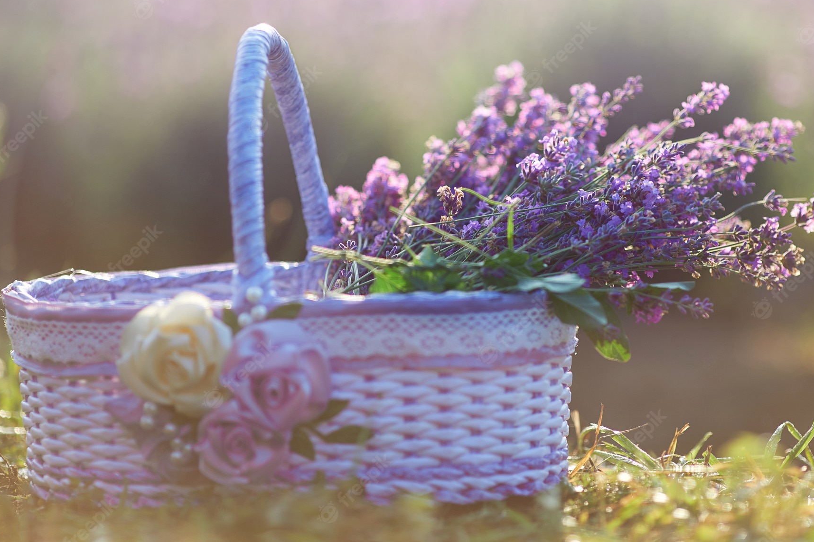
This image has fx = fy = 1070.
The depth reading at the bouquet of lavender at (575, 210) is 72 centimeters.
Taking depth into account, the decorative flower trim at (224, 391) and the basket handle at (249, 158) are 13 centimeters apart.
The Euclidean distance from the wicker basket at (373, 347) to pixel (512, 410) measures 9 centimeters.
